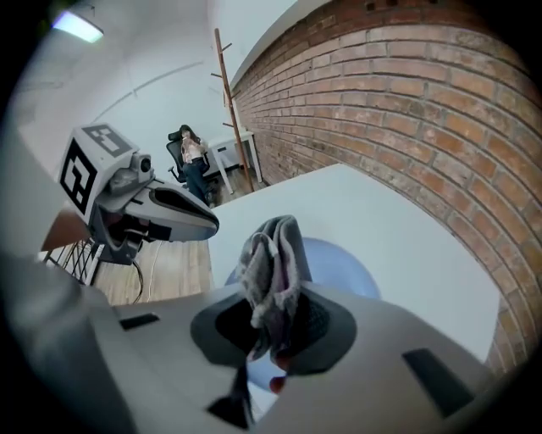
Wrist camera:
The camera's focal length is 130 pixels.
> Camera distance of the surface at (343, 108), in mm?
I'd estimate 389 millimetres.
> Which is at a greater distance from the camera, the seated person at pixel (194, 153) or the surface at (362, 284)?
The seated person at pixel (194, 153), it's more distant.
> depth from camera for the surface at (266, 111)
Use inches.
Around 38.4 inches.
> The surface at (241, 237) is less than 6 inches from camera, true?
No
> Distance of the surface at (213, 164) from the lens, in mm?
That's 2222 millimetres.
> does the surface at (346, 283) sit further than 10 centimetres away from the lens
Yes
